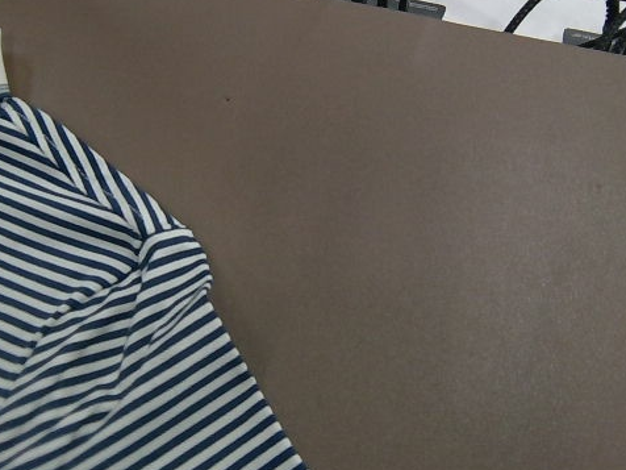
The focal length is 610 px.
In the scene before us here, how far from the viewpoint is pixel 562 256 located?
23.8 cm

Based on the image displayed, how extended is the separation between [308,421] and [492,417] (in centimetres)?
6.3

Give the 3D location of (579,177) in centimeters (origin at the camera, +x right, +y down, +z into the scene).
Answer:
(11.3, -2.5, 25.5)

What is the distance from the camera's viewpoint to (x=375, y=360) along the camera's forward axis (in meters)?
0.22

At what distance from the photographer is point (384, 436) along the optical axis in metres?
0.21

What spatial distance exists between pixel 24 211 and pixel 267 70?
0.414 feet

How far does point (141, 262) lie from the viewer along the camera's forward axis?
0.784 feet

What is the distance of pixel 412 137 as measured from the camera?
10.59 inches

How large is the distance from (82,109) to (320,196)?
12.3 cm

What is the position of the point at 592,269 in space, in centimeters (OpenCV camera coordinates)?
(10.8, 1.3, 23.5)

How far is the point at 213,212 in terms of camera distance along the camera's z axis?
0.26 meters

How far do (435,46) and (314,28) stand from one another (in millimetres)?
61

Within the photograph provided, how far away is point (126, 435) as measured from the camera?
8.38 inches

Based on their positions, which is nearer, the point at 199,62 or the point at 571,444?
the point at 571,444

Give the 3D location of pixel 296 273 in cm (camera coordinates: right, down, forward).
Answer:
(-0.6, 1.5, 24.1)

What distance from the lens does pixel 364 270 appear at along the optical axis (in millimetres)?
239

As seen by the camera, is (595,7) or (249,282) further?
(595,7)

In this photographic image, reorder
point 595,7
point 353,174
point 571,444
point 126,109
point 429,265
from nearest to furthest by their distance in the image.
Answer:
point 571,444 < point 429,265 < point 353,174 < point 126,109 < point 595,7

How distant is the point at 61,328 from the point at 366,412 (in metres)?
0.12

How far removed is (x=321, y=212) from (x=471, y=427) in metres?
0.10

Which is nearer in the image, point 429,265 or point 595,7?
point 429,265

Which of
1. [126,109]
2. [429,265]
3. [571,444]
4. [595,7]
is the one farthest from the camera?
[595,7]

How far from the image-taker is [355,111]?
0.28 meters
